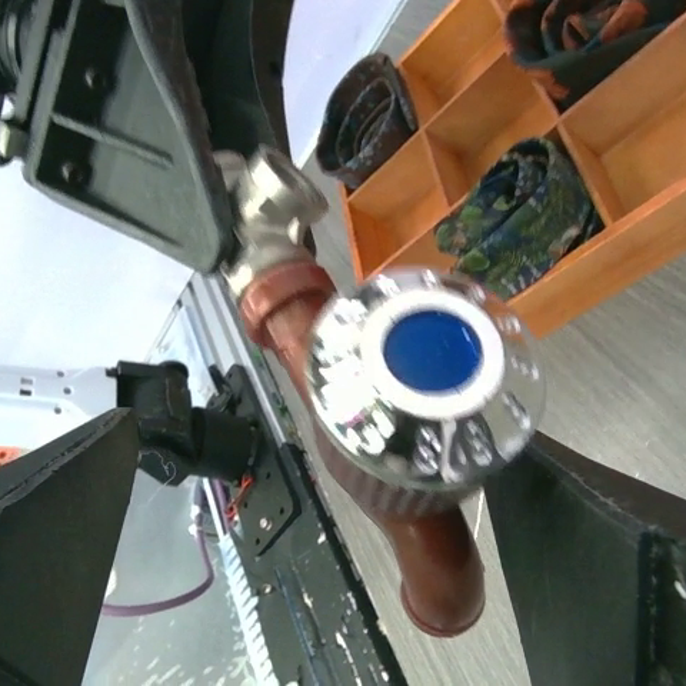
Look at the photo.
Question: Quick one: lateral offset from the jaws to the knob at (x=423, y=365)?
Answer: Right by 20 mm

